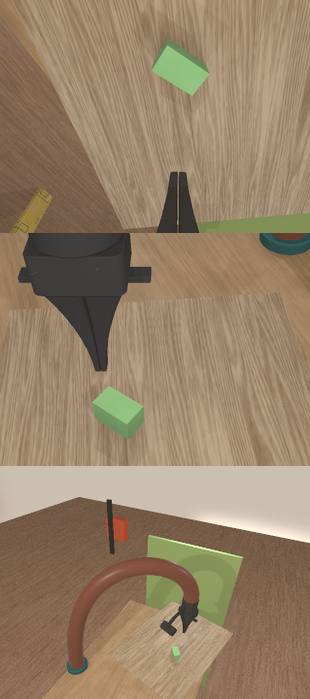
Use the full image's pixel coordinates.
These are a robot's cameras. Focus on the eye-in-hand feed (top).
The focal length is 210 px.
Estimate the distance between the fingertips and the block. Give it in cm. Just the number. 11.4
